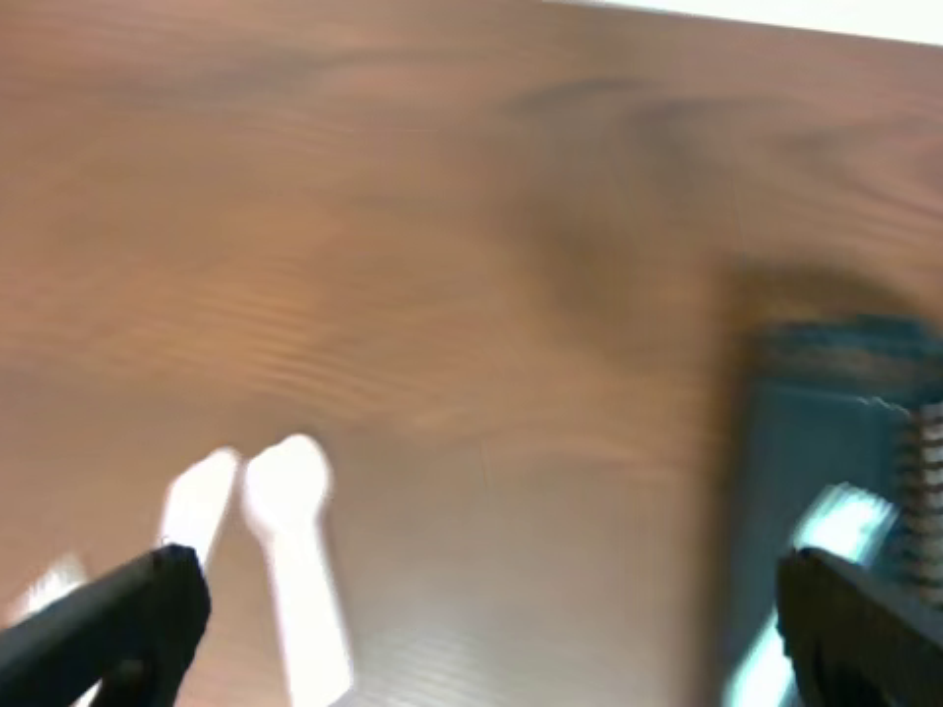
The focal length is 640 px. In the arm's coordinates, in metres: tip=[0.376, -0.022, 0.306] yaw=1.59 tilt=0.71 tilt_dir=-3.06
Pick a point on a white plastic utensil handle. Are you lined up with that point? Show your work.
White plastic utensil handle: at (289, 470)
Where the gripper would land, going straight down: (506, 532)
Gap right in the picture: about -0.142 m
Gap up in the picture: about 0.038 m
Picture right, in the arm's axes = (cos(yaw), sin(yaw)) = (cos(1.59), sin(1.59)) = (-0.019, 1.000)
Picture up, in the arm's axes = (-sin(yaw), cos(yaw)) = (-1.000, -0.019)
Move = gap right * picture right + gap up * picture up = -0.142 * (-0.019, 1.000) + 0.038 * (-1.000, -0.019) = (-0.035, -0.143) m
New position = tip + move = (0.376, -0.022) + (-0.035, -0.143) = (0.341, -0.165) m
Distance to move = sqrt((-0.035)^2 + (-0.143)^2) = 0.147 m
Lined up (within 0.02 m)? 0.147 >= 0.02, so no
